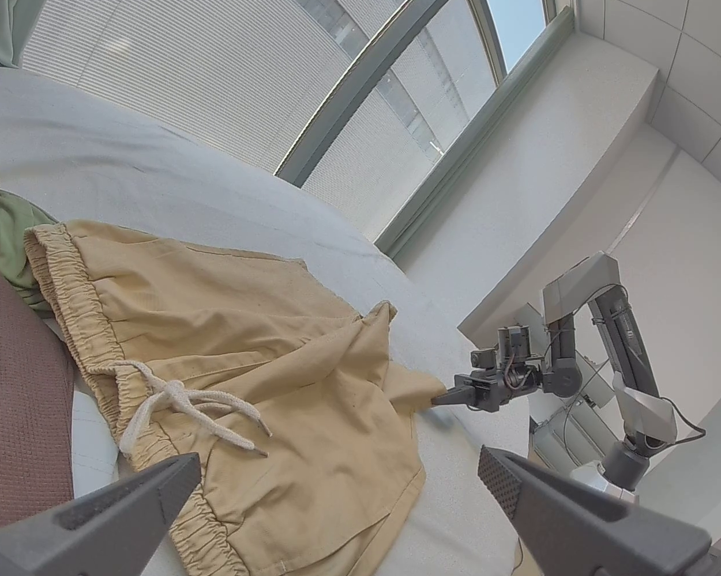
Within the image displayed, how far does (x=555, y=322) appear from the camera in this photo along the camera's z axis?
1.511ft

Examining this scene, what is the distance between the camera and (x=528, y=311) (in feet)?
7.198

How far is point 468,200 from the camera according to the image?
2122 mm

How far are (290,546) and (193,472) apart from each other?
12.7 centimetres

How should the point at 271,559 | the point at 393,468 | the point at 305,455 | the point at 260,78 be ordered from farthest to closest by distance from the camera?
1. the point at 260,78
2. the point at 393,468
3. the point at 305,455
4. the point at 271,559

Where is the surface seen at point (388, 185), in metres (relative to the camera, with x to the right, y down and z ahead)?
(0.199, -0.713, 2.026)

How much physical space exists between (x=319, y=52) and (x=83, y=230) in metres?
1.464

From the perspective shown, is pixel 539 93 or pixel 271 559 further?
pixel 539 93

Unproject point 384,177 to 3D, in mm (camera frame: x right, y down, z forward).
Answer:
(166, -743, 1959)

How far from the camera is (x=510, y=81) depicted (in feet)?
6.063

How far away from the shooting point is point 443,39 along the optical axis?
1445 millimetres

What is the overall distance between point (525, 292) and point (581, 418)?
1.144 m

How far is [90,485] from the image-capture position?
0.101 meters

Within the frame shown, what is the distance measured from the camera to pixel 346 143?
157.7 cm

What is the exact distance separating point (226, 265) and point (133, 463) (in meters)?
0.283

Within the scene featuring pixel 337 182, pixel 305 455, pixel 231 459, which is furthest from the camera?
pixel 337 182

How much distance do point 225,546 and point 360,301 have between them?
1.837 ft

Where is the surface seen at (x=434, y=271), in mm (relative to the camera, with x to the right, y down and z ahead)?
(553, -125, 2213)

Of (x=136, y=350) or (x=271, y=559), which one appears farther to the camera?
(x=136, y=350)

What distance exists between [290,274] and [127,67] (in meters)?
1.074

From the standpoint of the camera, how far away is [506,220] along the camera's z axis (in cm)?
200.1

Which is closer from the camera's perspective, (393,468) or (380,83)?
(393,468)

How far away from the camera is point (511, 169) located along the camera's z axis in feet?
6.503
